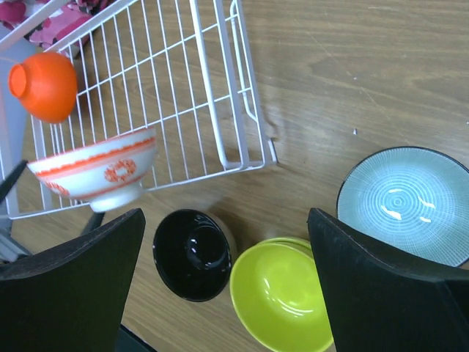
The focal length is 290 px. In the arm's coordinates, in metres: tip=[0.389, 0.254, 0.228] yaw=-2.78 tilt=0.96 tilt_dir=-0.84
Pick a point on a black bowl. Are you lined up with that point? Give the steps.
Black bowl: at (191, 245)
Going straight down, the gripper lands at: (313, 193)
Gap right in the picture ≈ -0.159 m
Gap up in the picture ≈ -0.071 m
Picture right, in the arm's axes = (cos(yaw), sin(yaw)) = (cos(-2.78), sin(-2.78)) = (-0.935, -0.354)
Picture up, in the arm's axes = (-sin(yaw), cos(yaw)) = (0.354, -0.935)
Move = gap right × picture right + gap up × picture up = -0.159 × (-0.935, -0.354) + (-0.071) × (0.354, -0.935) = (0.124, 0.123) m
New position = tip + move = (0.389, 0.254) + (0.124, 0.123) = (0.513, 0.377) m
Length of the move = √(0.124² + 0.123²) = 0.175 m
Lined up (within 0.02 m)? 0.175 ≥ 0.02, so no
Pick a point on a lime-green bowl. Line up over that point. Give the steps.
Lime-green bowl: at (275, 292)
Going straight down, the gripper lands at: (313, 193)
Gap right in the picture ≈ -0.037 m
Gap up in the picture ≈ -0.112 m
Picture right, in the arm's axes = (cos(yaw), sin(yaw)) = (cos(-2.78), sin(-2.78)) = (-0.935, -0.354)
Picture up, in the arm's axes = (-sin(yaw), cos(yaw)) = (0.354, -0.935)
Move = gap right × picture right + gap up × picture up = -0.037 × (-0.935, -0.354) + (-0.112) × (0.354, -0.935) = (-0.005, 0.118) m
New position = tip + move = (0.389, 0.254) + (-0.005, 0.118) = (0.384, 0.372) m
Length of the move = √((-0.005)² + 0.118²) = 0.118 m
Lined up already (within 0.02 m)? 0.118 ≥ 0.02, so no
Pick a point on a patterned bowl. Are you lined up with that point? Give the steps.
Patterned bowl: at (101, 174)
Going straight down, the gripper lands at: (313, 193)
Gap right in the picture ≈ -0.125 m
Gap up in the picture ≈ 0.024 m
Picture right, in the arm's axes = (cos(yaw), sin(yaw)) = (cos(-2.78), sin(-2.78)) = (-0.935, -0.354)
Picture up, in the arm's axes = (-sin(yaw), cos(yaw)) = (0.354, -0.935)
Move = gap right × picture right + gap up × picture up = -0.125 × (-0.935, -0.354) + 0.024 × (0.354, -0.935) = (0.125, 0.022) m
New position = tip + move = (0.389, 0.254) + (0.125, 0.022) = (0.514, 0.276) m
Length of the move = √(0.125² + 0.022²) = 0.127 m
Lined up (within 0.02 m)? 0.127 ≥ 0.02, so no
